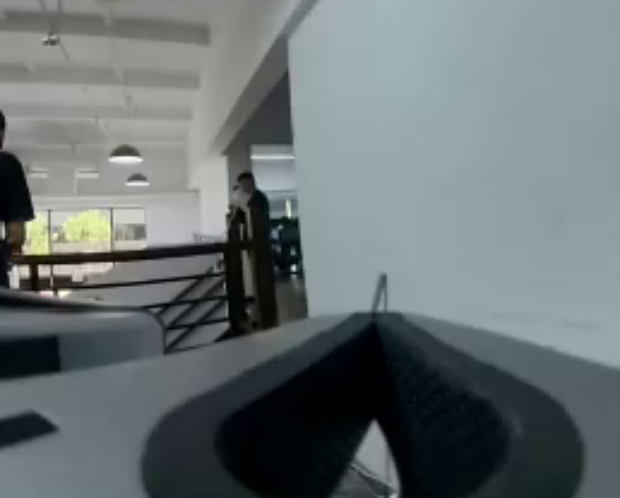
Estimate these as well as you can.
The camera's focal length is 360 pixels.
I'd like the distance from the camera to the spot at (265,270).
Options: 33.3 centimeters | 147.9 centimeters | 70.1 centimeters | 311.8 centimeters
311.8 centimeters
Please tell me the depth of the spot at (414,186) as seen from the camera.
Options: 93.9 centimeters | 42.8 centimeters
93.9 centimeters
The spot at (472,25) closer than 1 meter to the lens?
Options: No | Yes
Yes
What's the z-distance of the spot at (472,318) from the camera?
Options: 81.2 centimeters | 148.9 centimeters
81.2 centimeters
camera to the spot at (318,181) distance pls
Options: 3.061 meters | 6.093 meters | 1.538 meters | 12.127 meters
1.538 meters
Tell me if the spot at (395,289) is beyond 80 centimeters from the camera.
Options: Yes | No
Yes
